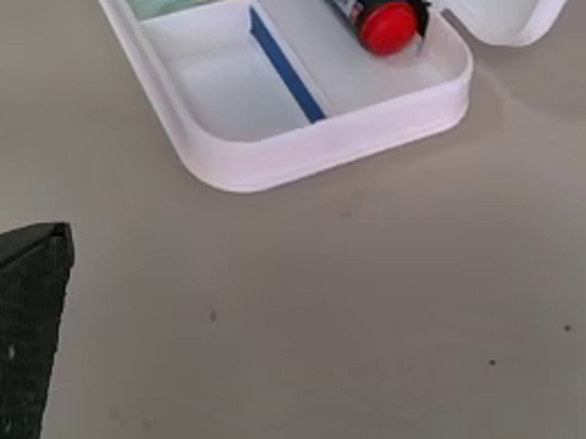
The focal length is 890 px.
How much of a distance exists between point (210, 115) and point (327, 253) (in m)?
0.06

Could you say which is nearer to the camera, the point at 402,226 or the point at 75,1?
the point at 402,226

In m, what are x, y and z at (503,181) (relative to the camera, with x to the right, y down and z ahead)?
(0.057, -0.011, 0.241)

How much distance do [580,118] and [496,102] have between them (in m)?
0.03

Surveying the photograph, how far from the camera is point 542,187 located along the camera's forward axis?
0.787 ft

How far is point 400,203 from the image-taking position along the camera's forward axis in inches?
9.28

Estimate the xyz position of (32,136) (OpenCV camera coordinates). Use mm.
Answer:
(-74, -24, 252)

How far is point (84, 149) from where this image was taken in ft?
0.82

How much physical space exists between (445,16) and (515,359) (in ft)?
0.41

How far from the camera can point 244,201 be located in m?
0.24

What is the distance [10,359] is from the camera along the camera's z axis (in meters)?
0.08

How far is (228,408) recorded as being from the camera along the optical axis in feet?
0.65

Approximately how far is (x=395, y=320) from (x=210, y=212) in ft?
0.19

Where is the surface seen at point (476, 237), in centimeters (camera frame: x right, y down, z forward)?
(4.7, 0.4, 22.8)

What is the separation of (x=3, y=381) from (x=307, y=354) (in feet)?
0.42

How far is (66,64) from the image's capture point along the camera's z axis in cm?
27.3

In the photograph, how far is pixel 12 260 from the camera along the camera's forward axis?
8.5cm

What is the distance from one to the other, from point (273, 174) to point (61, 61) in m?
0.09

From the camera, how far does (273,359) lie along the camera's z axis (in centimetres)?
20.5
